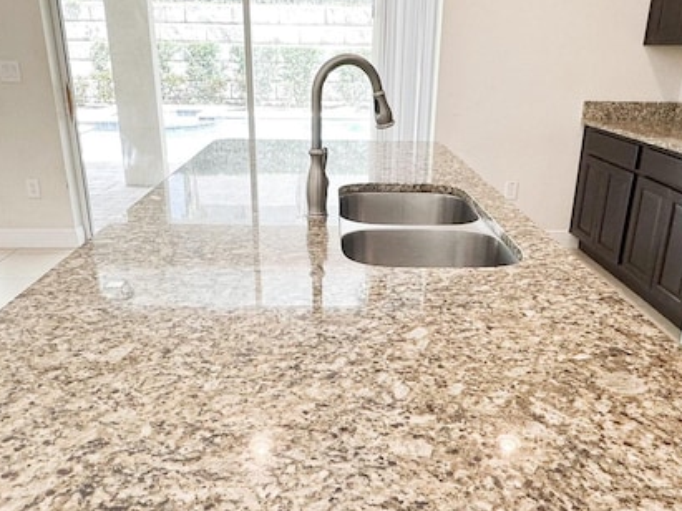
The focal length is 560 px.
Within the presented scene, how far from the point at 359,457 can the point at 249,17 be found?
3.63 meters

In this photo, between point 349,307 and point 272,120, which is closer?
point 349,307

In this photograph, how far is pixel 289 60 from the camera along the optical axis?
3.81 m

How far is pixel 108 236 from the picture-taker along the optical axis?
124 centimetres

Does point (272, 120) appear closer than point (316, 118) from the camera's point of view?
No

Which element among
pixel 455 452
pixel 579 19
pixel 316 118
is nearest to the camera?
pixel 455 452

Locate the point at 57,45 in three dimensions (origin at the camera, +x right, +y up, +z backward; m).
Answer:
(-1.82, 1.35, -3.61)

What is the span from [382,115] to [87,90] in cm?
316

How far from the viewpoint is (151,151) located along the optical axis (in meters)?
4.03

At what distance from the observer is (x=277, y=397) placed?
0.67 m

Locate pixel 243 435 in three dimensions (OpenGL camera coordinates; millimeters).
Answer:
(-105, -194, -605)

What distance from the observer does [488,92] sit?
3543 mm

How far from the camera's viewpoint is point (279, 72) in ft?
12.6

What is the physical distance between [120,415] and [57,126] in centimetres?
356

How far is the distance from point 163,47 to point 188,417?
12.0ft

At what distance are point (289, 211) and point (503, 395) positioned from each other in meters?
0.87

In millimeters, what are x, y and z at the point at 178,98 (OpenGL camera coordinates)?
(-1125, 1091, -3886)

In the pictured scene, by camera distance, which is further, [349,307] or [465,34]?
[465,34]

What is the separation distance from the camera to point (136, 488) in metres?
0.53

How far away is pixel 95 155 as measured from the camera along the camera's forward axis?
4.00m

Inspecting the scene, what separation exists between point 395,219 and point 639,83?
268cm

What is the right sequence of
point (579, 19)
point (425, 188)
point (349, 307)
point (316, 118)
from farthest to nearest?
point (579, 19) > point (425, 188) > point (316, 118) > point (349, 307)

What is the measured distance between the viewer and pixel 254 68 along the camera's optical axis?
3808 mm
